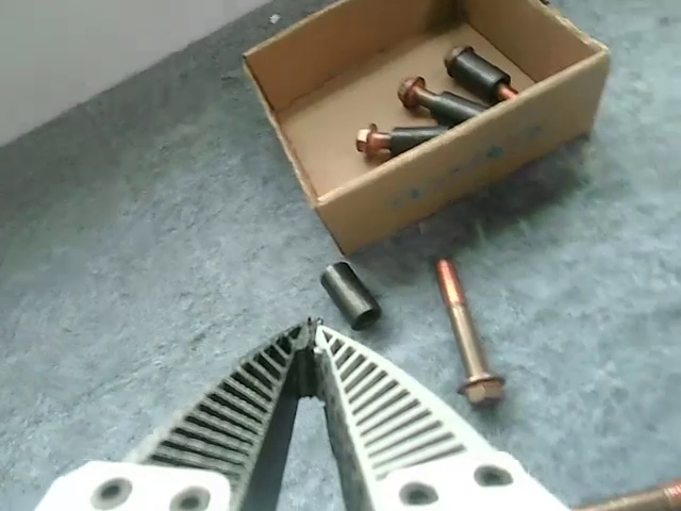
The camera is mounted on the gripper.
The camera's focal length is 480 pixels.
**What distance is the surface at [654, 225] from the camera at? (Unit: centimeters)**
about 22.5 cm

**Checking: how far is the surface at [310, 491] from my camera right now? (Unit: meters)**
about 0.215 m

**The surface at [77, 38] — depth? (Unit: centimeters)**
about 41.1 cm

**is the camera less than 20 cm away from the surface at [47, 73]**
no

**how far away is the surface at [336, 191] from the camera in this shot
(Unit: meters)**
about 0.225 m

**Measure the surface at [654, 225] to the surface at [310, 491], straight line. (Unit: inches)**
about 7.9 in

